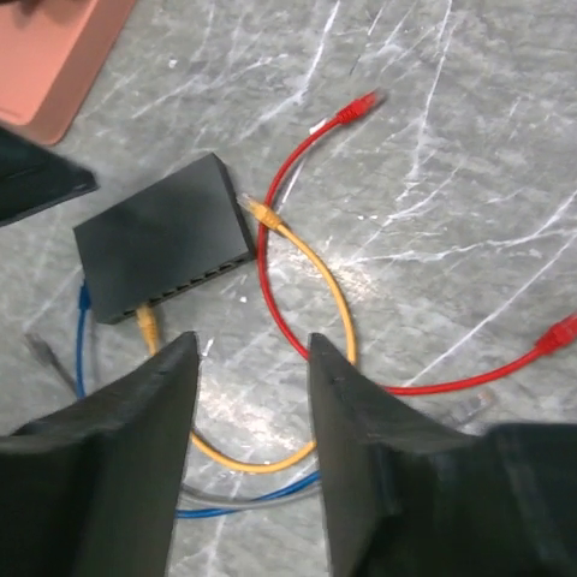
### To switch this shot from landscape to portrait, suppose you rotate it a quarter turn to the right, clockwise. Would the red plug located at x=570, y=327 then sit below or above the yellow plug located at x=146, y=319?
below

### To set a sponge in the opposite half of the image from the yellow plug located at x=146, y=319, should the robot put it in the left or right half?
right

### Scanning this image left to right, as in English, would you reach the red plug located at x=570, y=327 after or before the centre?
after

